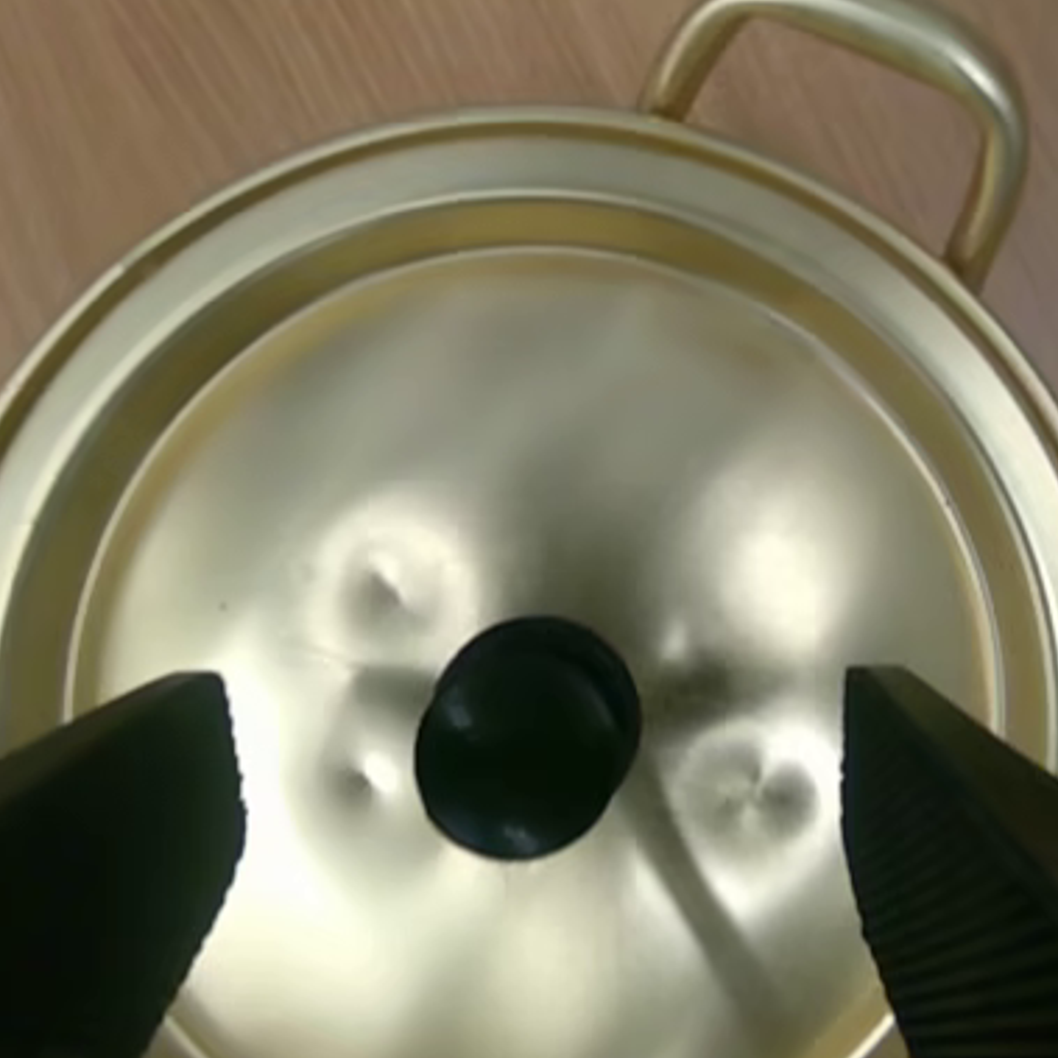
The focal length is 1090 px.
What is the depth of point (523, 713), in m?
0.123
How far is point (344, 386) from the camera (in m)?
0.161
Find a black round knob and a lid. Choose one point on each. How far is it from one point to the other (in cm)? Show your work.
Black round knob: at (534, 716), depth ~ 12.3 cm
Lid: at (584, 378), depth ~ 16.2 cm
Gap across the image ~ 4.0 cm
Depth gap = 16.2 - 12.3 = 3.9 cm
Distance = sqrt(gap across the image**2 + depth gap**2) = sqrt(4.0**2 + 3.9**2) = 5.6 cm
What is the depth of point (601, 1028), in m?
0.151
